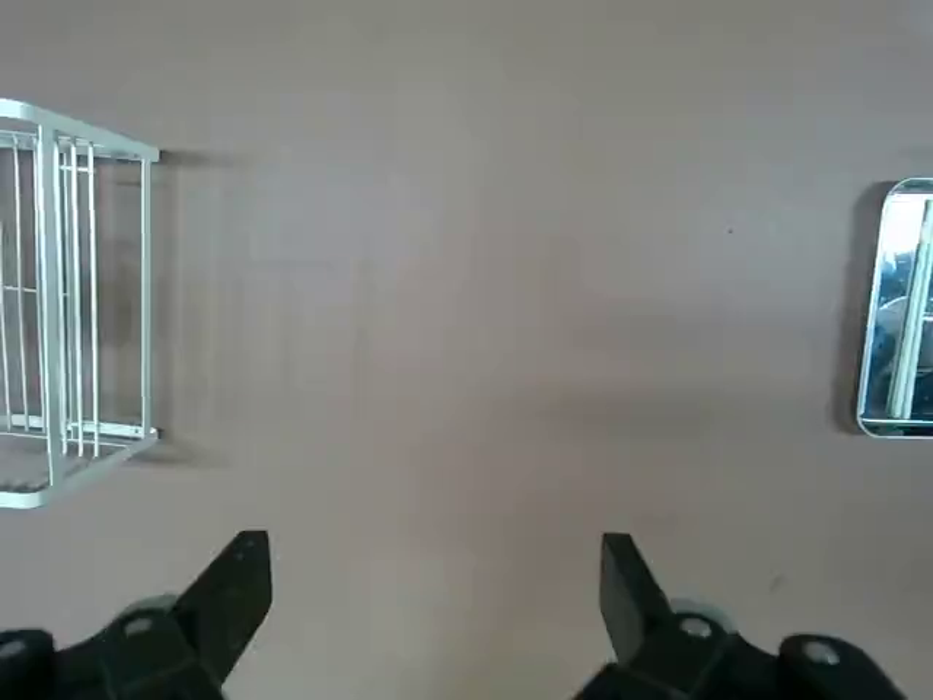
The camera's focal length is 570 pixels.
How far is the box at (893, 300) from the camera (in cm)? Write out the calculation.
Actual size ≈ 26.0 cm
Edge pixels: (893, 185), (893, 436)
Size in the image = 436 − 185 = 251 px
Depth = focal length × actual size ÷ size in the image = 570 × 26.0 ÷ 251 = 59.0 cm
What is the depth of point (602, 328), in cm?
59.6
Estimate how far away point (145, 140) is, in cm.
57.8
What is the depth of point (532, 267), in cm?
58.8
